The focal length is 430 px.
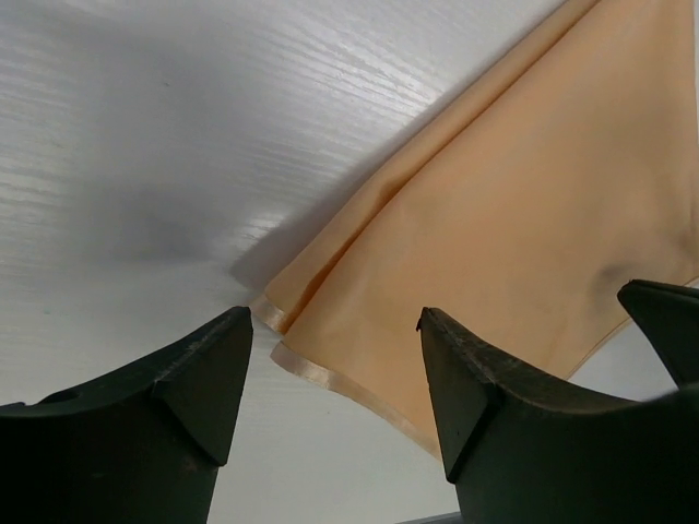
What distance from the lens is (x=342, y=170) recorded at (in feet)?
0.574

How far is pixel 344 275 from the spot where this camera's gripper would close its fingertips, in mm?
33

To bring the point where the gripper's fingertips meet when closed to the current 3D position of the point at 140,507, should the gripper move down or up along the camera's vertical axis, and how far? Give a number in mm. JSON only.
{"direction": "down", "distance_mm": 26}

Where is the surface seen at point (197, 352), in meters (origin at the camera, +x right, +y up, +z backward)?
(-0.037, -0.020, -0.100)

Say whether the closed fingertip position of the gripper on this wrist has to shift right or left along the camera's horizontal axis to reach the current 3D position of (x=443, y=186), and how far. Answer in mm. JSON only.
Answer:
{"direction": "right", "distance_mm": 46}

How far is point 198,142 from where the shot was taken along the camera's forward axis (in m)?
0.148

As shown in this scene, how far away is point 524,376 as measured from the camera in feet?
0.278

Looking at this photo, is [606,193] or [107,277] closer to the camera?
[107,277]

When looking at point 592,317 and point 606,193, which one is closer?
point 606,193

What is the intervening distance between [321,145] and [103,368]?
125mm

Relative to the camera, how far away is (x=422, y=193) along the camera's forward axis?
0.604 ft

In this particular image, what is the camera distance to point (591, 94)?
20.5cm

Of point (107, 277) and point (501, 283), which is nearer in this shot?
point (107, 277)

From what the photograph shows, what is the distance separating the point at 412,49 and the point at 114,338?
163mm

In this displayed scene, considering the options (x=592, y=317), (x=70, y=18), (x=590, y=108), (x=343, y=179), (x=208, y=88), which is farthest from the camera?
(x=592, y=317)

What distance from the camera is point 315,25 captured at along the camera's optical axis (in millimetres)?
146

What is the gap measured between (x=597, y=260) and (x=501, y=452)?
0.787 feet

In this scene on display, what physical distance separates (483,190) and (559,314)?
12.7 cm

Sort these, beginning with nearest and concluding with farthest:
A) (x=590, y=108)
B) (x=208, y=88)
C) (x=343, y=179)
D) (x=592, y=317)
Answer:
(x=208, y=88) < (x=343, y=179) < (x=590, y=108) < (x=592, y=317)

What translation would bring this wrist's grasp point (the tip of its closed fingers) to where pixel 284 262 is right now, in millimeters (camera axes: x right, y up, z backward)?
(-23, 19, -34)

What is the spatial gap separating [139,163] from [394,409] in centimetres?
19.1

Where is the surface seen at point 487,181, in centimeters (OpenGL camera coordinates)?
(6.4, 4.1, -20.3)

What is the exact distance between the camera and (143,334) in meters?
0.172

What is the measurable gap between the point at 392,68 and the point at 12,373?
184mm

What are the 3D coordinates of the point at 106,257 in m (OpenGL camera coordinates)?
(-0.089, 0.004, -0.153)

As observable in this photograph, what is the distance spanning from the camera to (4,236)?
13.7 cm

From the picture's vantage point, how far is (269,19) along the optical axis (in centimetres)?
14.0
